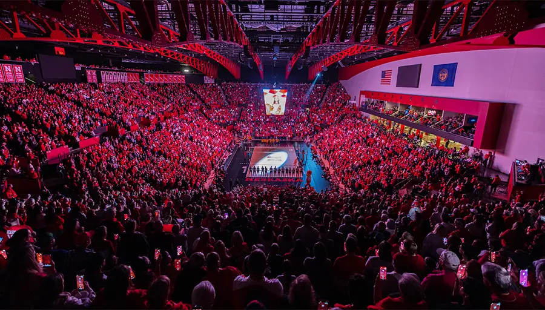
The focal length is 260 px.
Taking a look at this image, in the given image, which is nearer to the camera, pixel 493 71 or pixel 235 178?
pixel 493 71

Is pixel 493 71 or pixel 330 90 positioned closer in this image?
pixel 493 71

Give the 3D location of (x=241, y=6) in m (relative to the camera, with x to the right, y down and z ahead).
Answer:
(-1.50, -7.12, 12.66)

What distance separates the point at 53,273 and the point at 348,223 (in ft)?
15.2

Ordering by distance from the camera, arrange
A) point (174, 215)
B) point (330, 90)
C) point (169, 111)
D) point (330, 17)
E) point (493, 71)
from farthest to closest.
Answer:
point (330, 90), point (169, 111), point (493, 71), point (330, 17), point (174, 215)

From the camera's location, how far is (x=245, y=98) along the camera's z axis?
40.4 metres

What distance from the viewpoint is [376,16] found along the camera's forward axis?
712cm

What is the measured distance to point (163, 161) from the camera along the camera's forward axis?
56.6 ft

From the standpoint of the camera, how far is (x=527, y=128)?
474 inches

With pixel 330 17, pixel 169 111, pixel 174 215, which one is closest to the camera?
pixel 174 215

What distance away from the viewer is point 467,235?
17.0 ft

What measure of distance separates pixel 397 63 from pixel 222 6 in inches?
793

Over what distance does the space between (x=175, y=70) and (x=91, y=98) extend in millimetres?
18885

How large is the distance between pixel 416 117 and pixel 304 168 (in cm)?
981

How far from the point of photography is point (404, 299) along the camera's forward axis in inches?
98.7

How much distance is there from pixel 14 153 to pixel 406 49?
1599cm

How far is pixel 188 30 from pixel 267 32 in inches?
398

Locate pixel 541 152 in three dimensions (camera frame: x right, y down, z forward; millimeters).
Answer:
(11631, -118, 11406)

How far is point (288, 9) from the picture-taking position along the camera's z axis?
12.7 m

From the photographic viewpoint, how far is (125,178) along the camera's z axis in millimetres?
13352

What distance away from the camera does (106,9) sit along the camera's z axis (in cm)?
1245

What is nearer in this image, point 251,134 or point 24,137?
point 24,137

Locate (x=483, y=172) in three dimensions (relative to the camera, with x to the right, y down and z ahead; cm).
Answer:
(1127, 92, 1407)
